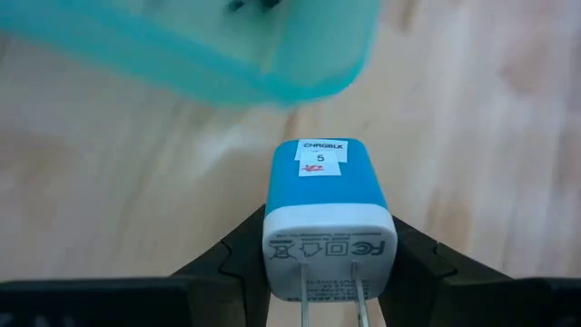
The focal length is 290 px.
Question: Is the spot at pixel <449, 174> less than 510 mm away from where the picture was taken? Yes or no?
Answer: yes

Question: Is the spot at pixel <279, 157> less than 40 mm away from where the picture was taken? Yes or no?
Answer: no

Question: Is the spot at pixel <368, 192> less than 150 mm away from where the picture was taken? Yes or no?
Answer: yes

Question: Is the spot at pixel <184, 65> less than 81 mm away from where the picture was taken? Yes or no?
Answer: no

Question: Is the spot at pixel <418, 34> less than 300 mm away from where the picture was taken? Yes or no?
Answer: yes

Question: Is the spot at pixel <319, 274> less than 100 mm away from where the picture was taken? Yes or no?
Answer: yes

